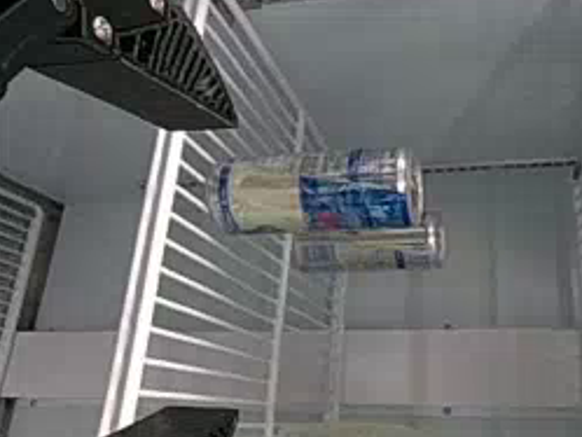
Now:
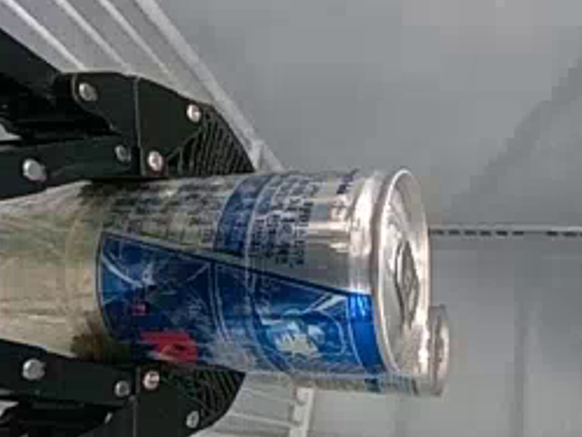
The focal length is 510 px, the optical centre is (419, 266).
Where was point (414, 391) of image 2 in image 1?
[426, 264]
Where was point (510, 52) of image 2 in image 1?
[472, 45]
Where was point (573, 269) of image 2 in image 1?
[527, 192]
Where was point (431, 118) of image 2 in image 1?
[422, 88]
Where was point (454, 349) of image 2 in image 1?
[444, 256]
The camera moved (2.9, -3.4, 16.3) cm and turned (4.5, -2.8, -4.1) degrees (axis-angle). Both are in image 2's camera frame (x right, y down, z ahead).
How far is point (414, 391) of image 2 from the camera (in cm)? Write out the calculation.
Match in image 1: (426, 264)
Lens distortion: small
With the camera's turn undone = (426, 264) rotated by (-4.5, 2.8, 4.1) degrees = (450, 306)
Parallax in y = 306 − 391 = -85 px
Pixels from centre = 306 − 266 = 40 px
Depth = (focal length × move down − pixels from centre × move ahead) ÷ parallax = (510 × (-3.4) − 40 × 16.3) ÷ (-85) = (-1734 − 652) ÷ (-85) = -2386 ÷ (-85) = 28.1 cm
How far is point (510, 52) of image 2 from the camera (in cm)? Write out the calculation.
Match in image 1: (472, 45)
Lens distortion: small
With the camera's turn undone = (472, 45) rotated by (-4.5, 2.8, 4.1) degrees = (509, 95)
Parallax in y = 95 − 52 = 43 px
Pixels from centre = 95 − 266 = -171 px
Depth = (focal length × move down − pixels from centre × move ahead) ÷ parallax = (510 × (-3.4) − (-171) × 16.3) ÷ 43 = (-1734 − (-2787.3)) ÷ 43 = 1053.3 ÷ 43 = 24.5 cm
